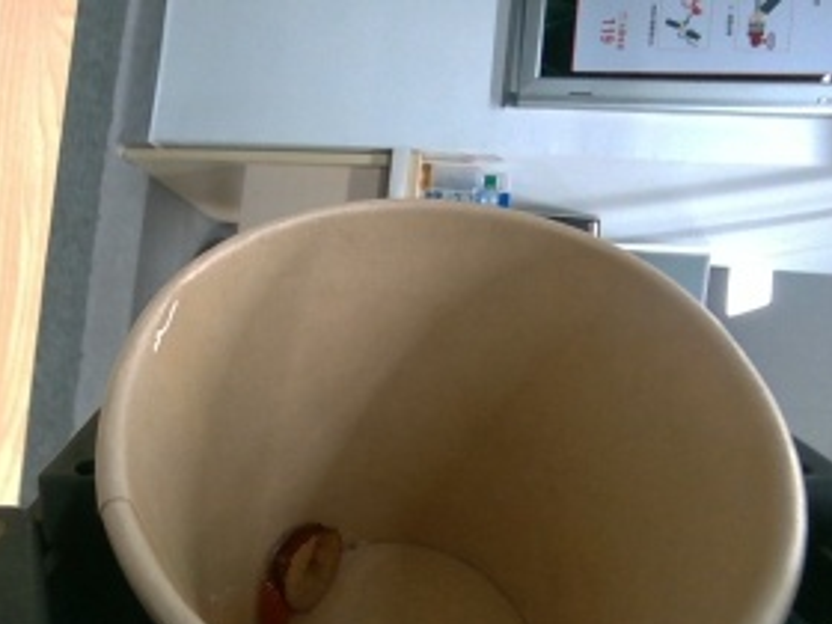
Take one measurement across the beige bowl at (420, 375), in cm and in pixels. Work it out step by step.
Real size ~ 7.4 cm
Edge pixels: (99, 457), (794, 457)
Size in pixels = 794 - 99 = 695 px
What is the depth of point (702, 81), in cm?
131.7
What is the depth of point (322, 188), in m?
1.498
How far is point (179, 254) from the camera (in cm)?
192.0
